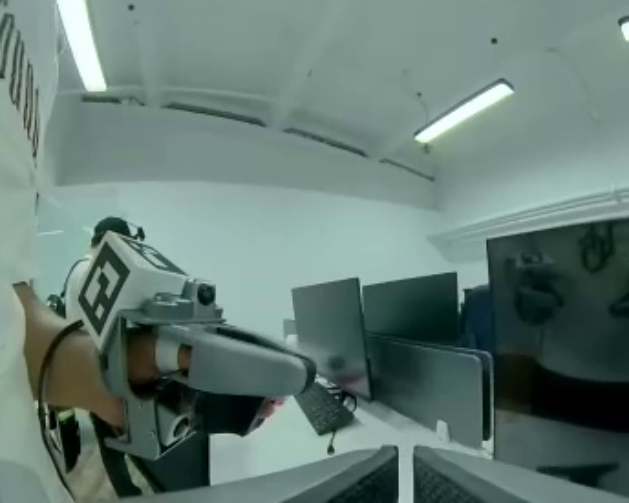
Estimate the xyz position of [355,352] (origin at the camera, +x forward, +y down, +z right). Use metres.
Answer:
(0.765, 0.290, 0.110)

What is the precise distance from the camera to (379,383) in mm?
874

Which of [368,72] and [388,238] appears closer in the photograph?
[368,72]

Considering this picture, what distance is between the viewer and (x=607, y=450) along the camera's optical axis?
126 millimetres

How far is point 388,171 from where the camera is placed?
166.59 inches

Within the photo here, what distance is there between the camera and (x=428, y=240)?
13.441 feet

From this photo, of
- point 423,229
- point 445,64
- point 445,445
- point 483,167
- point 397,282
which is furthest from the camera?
point 423,229

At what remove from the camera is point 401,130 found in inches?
140.29

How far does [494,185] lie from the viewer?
331.5 centimetres

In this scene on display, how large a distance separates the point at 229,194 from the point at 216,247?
2.125 ft

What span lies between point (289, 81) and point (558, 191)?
10.565 ft

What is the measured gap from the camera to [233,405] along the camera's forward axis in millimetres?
215

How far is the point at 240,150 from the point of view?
140.55 inches

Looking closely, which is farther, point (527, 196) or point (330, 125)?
point (330, 125)

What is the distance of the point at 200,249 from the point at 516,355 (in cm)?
318.9

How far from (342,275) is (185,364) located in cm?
333.0

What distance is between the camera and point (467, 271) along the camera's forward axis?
12.616 feet

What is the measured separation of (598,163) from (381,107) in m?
2.64

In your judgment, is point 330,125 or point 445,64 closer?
point 445,64

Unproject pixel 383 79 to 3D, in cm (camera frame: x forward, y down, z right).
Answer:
(290.3, -193.9, 63.9)

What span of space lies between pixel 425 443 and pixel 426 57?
3246 millimetres

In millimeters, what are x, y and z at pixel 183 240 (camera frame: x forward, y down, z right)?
(3058, -146, -1396)

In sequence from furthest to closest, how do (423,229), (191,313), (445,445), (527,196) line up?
(423,229), (527,196), (445,445), (191,313)
